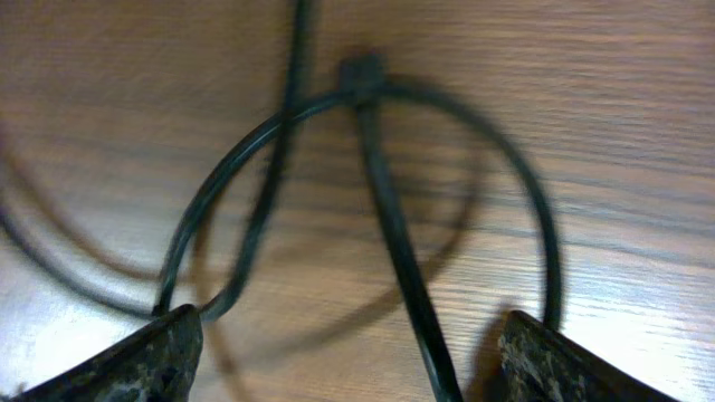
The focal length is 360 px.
What's the distance from my viewpoint to the spot at column 670, row 222? Tell me briefly.

Approximately 4.6 inches.

How much distance separates the camera from the spot at column 581, row 379? Tell me briefly.

Roughly 2.5 inches from the viewpoint.

what depth is the spot at column 103, row 221 at
Tell me briefly.

Close to 5.8 inches.

Between the spot at column 581, row 379 and the spot at column 103, row 221, what's the distance? Tell me briefly.

6.6 inches or so.

Find the real distance, not the image one, between the spot at column 32, row 338 and the spot at column 302, row 44. Tell me briefly.

Roughly 6.9 inches in a straight line.

How far into the scene is the spot at column 253, row 343, counting from the camera? Tell me briefly.

I'd estimate 5.7 inches.

is the camera less than 2 inches away from the spot at column 193, row 77
Write 1 for yes and 0 for no.

0

